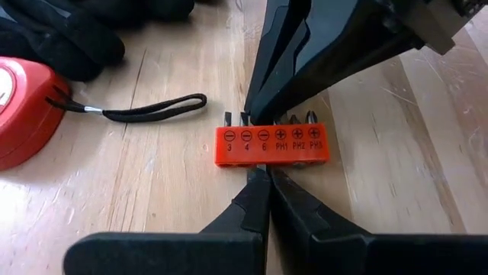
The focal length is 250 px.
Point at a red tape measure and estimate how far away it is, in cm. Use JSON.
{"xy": [22, 107], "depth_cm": 11.2}
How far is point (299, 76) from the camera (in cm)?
9.2
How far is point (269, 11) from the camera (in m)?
0.100
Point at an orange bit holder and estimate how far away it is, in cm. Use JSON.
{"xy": [271, 149], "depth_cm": 10.7}
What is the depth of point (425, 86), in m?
0.128
